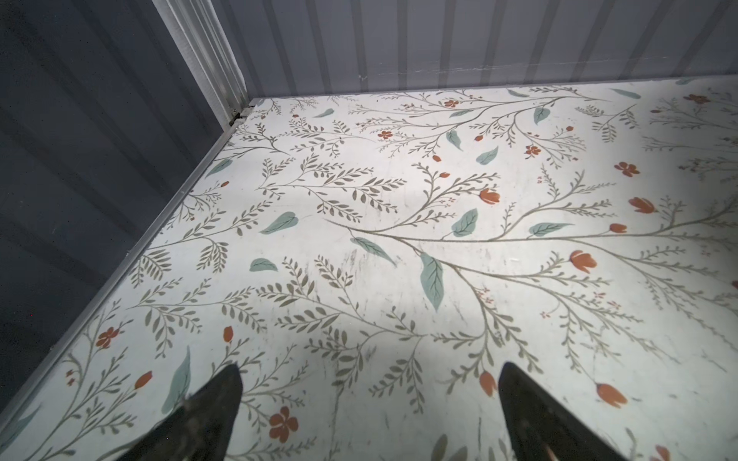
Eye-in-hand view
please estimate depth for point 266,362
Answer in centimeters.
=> Depth: 15.2 cm.
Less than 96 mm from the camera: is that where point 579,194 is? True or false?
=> False.
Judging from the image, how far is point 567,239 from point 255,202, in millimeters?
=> approx 252 mm
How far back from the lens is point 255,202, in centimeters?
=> It's 23.8 cm away.
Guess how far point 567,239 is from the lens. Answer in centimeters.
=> 17.9 cm from the camera.
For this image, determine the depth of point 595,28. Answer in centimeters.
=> That's 29.9 cm.
